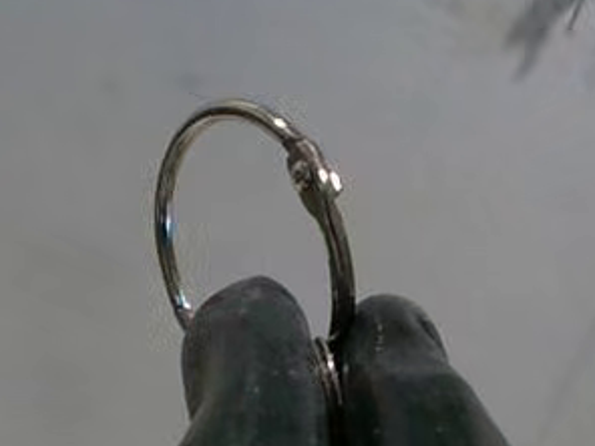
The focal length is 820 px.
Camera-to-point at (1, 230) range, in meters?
approx. 0.883 metres

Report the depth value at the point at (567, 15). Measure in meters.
approx. 0.786 metres

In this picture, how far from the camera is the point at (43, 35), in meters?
approx. 0.829 metres

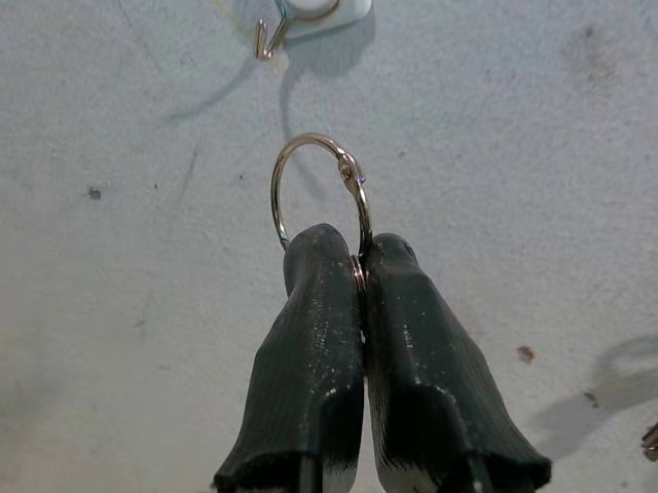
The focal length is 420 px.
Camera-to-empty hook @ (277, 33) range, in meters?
approx. 0.169 metres

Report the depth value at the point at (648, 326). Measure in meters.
approx. 0.162 metres

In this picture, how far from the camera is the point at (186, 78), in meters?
approx. 0.189 metres

